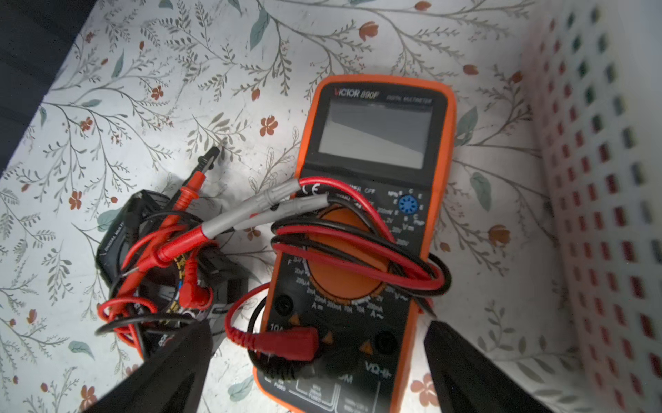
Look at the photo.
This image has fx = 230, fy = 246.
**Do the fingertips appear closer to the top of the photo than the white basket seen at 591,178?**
No

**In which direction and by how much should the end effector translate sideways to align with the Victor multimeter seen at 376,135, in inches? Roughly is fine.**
1 in right

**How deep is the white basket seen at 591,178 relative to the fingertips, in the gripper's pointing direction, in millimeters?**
33 mm

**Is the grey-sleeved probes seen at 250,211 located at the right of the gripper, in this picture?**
No

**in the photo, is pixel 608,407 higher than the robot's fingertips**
No

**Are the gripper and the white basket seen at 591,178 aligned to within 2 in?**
No

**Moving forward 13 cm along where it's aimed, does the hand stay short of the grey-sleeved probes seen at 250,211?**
No

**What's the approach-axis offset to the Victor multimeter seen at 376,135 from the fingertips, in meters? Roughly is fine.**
0.07 m

